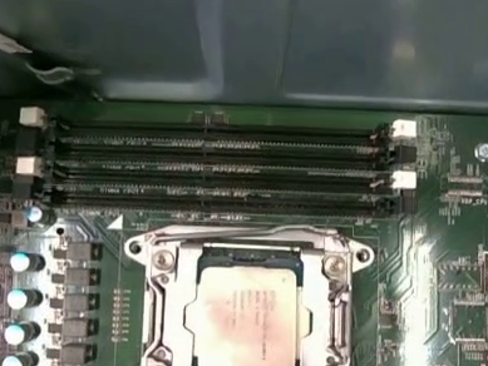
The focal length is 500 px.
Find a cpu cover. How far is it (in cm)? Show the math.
Location: (328, 308)
Opposite edges: (145, 320), (352, 322)
Size in the image = sqrt((352 - 145)**2 + (322 - 320)**2) = 207 px
Physical size ~ 8.3 cm
Depth = focal length * physical size / size in the image = 500 * 8.3 / 207 = 20.0 cm
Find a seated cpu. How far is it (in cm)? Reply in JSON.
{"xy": [241, 313], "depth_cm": 19.6}
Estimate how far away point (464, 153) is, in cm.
21.2
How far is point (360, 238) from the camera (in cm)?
20.8
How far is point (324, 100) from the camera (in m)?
0.208
